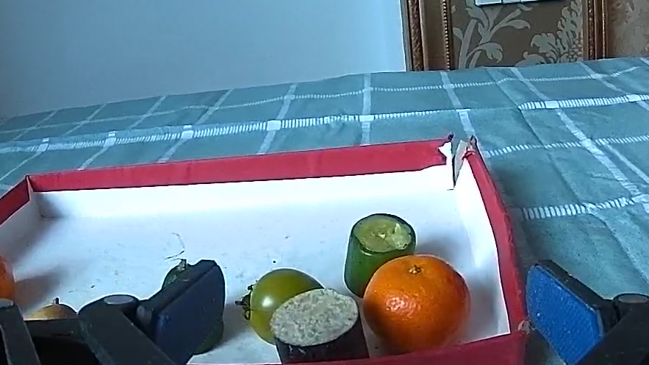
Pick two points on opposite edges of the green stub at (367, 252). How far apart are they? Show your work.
True size ~ 3.8 cm
Opposite edges: (344, 272), (404, 220)
Apparent size = sqrt((404 - 344)**2 + (272 - 220)**2) = 79 px
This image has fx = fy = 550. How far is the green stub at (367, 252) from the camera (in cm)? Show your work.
Depth = focal length * true size / apparent size = 550 * 3.8 / 79 = 26.5 cm
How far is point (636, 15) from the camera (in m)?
1.055
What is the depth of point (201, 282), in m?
0.117
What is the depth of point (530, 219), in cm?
31.5
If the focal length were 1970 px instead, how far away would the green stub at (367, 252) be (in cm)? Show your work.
Depth = focal length * true size / apparent size = 1970 * 3.8 / 79 = 94.8 cm
